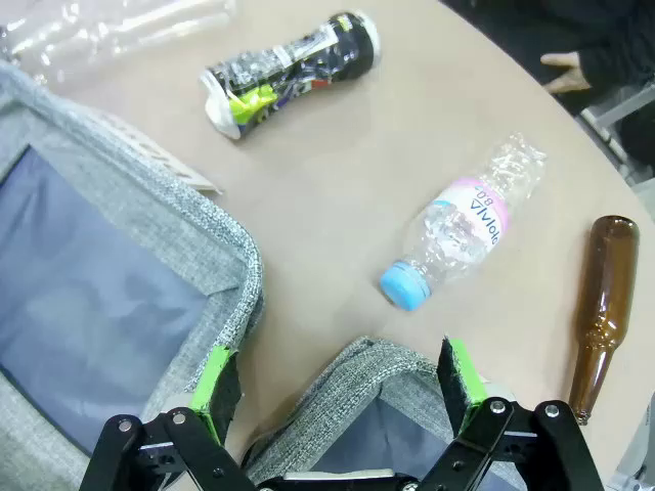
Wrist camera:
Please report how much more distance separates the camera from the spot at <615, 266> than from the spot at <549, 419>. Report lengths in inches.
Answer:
The gap is 7 inches.
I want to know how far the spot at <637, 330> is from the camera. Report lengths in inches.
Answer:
Estimated at 12 inches.
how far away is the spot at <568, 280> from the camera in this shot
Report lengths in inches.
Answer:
Roughly 12 inches.
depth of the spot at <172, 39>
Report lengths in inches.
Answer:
About 11 inches from the camera.
